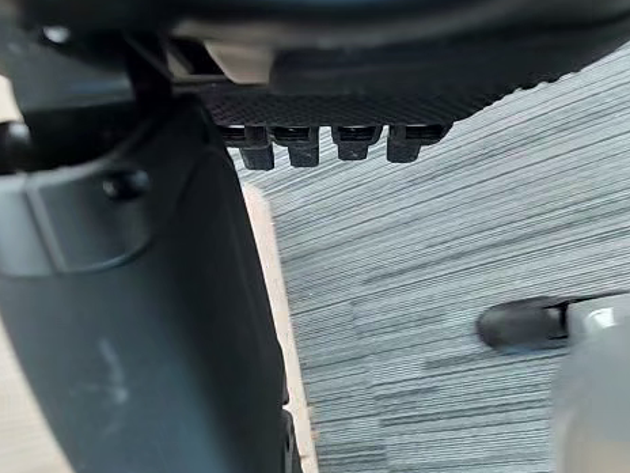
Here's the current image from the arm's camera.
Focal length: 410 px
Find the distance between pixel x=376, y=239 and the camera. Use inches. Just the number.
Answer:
26
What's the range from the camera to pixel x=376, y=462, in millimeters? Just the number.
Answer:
601
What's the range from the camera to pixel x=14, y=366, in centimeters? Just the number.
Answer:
32
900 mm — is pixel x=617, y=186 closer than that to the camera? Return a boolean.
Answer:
true
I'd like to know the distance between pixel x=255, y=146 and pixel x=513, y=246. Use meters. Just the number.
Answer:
0.52
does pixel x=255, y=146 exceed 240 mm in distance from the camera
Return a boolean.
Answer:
false
